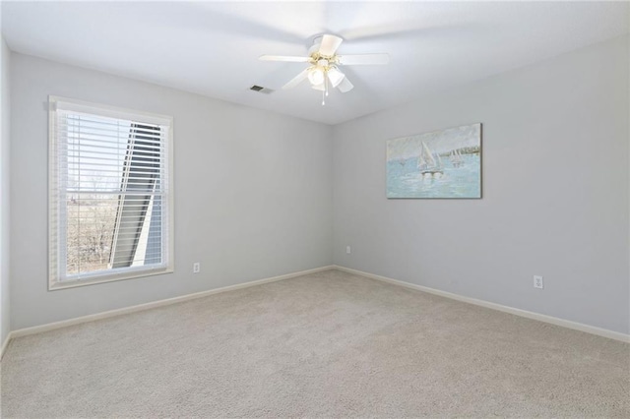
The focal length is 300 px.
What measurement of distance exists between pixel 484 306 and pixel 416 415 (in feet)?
7.07

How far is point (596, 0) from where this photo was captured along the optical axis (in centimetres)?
204

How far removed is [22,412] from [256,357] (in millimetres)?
1354

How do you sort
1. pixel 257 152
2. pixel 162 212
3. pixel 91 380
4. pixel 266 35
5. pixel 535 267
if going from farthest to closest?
1. pixel 257 152
2. pixel 162 212
3. pixel 535 267
4. pixel 266 35
5. pixel 91 380

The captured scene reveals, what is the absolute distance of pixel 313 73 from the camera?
254 cm

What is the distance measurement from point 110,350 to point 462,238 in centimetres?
368

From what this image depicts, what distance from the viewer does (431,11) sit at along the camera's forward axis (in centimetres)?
214

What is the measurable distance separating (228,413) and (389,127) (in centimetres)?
386

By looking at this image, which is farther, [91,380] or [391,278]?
[391,278]

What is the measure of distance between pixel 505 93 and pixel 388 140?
153cm

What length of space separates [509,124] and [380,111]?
1.77 m

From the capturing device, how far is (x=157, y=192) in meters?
3.48

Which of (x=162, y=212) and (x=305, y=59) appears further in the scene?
(x=162, y=212)

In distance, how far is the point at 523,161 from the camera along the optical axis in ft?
10.0

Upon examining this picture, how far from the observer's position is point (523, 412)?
1.69 m

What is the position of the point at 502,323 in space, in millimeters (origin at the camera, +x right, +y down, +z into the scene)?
(1820, 1104, 2908)

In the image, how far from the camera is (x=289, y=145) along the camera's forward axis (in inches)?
185

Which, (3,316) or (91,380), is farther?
(3,316)

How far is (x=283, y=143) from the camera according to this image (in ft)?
15.2

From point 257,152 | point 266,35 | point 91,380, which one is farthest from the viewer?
point 257,152

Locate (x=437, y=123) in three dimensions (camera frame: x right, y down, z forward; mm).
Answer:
(1536, -1080, 3756)

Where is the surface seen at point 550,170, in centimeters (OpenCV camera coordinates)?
(227, -37, 288)

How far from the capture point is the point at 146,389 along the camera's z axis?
1.91 metres
